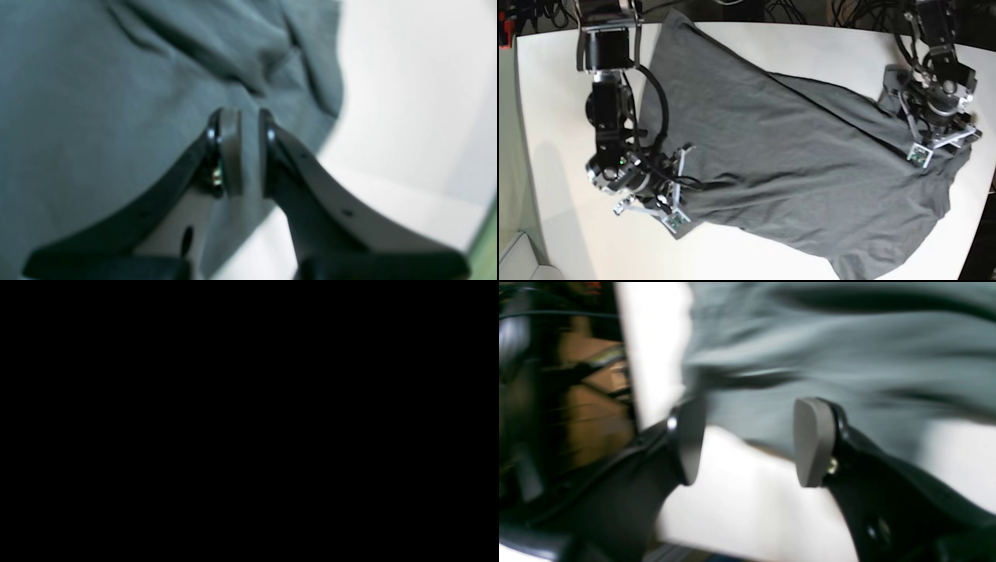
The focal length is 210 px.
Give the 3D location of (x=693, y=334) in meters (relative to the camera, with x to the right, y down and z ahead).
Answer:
(-0.068, -0.106, 0.249)

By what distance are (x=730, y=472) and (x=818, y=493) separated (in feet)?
0.33

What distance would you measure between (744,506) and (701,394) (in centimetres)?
14.0

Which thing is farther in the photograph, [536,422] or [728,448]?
[536,422]

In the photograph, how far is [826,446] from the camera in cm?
7.9

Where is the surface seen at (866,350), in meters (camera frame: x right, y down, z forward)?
(0.087, -0.056, 0.159)

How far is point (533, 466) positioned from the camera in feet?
1.20

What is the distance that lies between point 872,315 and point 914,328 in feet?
0.09

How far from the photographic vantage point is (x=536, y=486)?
0.36 metres

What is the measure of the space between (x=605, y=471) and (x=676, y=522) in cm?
29.2

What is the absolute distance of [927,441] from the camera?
14.4 cm

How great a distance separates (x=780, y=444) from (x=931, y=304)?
0.15m

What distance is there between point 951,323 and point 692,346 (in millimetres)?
234

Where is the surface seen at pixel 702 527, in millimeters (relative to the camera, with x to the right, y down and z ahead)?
(-66, 139, 283)

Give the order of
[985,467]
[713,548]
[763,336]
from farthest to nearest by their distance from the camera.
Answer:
1. [713,548]
2. [763,336]
3. [985,467]

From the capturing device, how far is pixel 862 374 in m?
0.16

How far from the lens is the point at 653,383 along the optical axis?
0.31 m

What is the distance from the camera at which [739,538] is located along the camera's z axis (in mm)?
247

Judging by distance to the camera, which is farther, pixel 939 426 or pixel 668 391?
pixel 668 391

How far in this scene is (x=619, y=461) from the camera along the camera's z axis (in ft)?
0.22

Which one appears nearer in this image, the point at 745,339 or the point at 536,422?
the point at 745,339

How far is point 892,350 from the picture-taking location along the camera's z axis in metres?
0.15

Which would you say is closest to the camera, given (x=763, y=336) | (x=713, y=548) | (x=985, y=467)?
(x=985, y=467)
